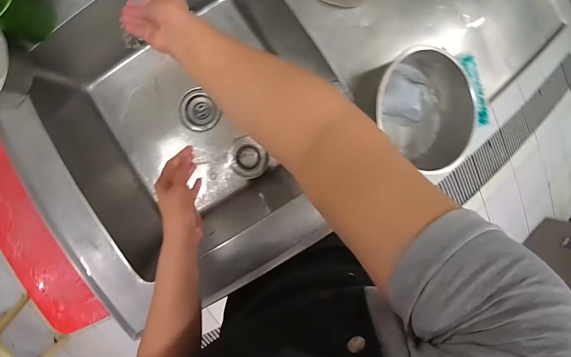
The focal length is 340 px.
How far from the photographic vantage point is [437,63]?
1.990 feet

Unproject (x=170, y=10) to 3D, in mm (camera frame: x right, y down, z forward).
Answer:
(-144, -216, 375)

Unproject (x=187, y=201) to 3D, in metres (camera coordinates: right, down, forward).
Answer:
(-0.137, 0.034, 0.459)

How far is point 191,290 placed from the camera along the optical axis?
1.455ft

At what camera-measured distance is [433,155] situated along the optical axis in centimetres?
60.3

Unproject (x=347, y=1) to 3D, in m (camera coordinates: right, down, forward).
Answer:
(0.126, -0.326, 0.563)

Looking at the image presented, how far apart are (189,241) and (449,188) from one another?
5.127 ft

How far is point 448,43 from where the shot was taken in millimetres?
606

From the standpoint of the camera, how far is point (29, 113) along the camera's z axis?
493 mm

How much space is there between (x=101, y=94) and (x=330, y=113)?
791 mm

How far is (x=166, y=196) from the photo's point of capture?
451mm

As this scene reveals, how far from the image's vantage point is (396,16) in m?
0.581

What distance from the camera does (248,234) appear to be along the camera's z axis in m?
0.597

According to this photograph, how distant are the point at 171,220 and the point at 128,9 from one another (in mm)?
335

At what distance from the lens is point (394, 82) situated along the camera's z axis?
548 millimetres

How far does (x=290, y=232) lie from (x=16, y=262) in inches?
34.77
